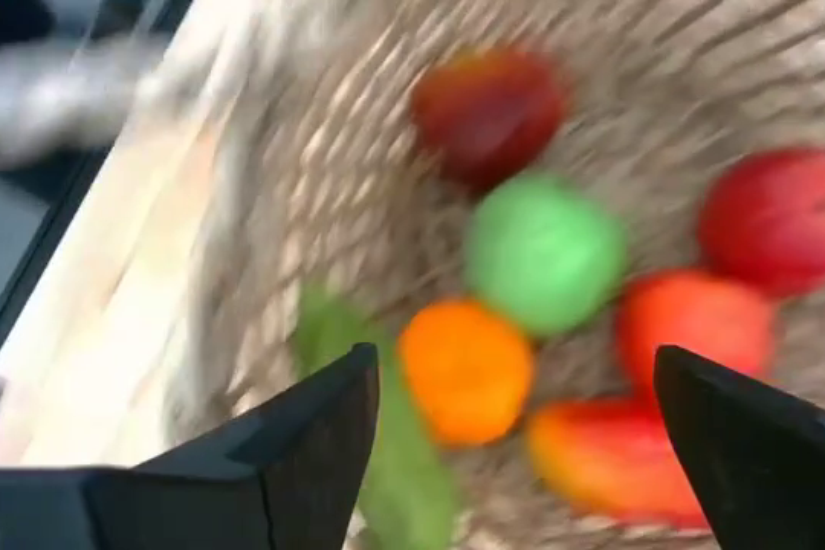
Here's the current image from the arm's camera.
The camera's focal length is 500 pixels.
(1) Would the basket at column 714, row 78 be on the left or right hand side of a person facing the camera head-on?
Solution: left
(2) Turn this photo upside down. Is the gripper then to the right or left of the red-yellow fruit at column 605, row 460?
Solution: right
